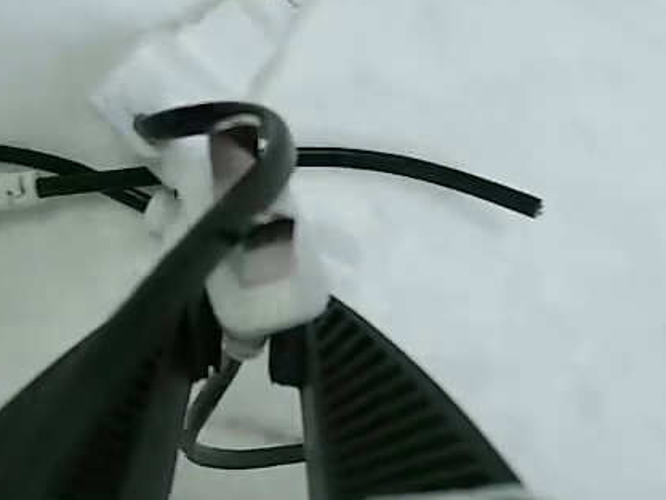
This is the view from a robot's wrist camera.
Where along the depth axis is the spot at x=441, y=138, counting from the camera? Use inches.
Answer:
7 inches.
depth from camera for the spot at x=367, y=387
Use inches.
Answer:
It's about 4 inches away.
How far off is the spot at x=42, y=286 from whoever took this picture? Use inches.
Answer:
That's 8 inches.
